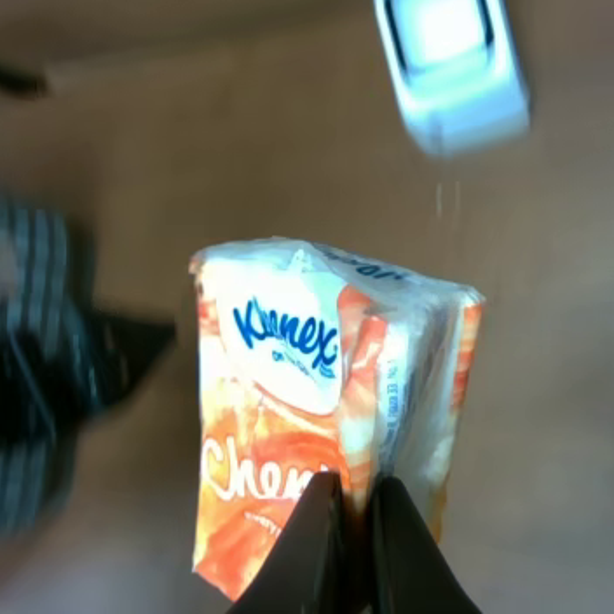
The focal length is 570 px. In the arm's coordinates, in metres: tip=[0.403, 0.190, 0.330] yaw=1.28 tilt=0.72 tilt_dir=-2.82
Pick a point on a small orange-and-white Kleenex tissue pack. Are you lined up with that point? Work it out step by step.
Small orange-and-white Kleenex tissue pack: pixel (332, 405)
Where the gripper would land, going straight down: (585, 412)
Error right in the picture ≈ -0.002 m
Error up in the picture ≈ 0.016 m
Picture right, in the arm's axes = (cos(yaw), sin(yaw)) = (cos(1.28), sin(1.28)) = (0.287, 0.958)
Picture up, in the arm's axes = (-sin(yaw), cos(yaw)) = (-0.958, 0.287)
Move = error right × picture right + error up × picture up = -0.002 × (0.287, 0.958) + 0.016 × (-0.958, 0.287) = (-0.016, 0.003) m
New position = tip + move = (0.403, 0.190) + (-0.016, 0.003) = (0.387, 0.193) m
Length of the move = √((-0.016)² + 0.003²) = 0.016 m
Lined up (within 0.02 m)? 0.016 < 0.02, so yes
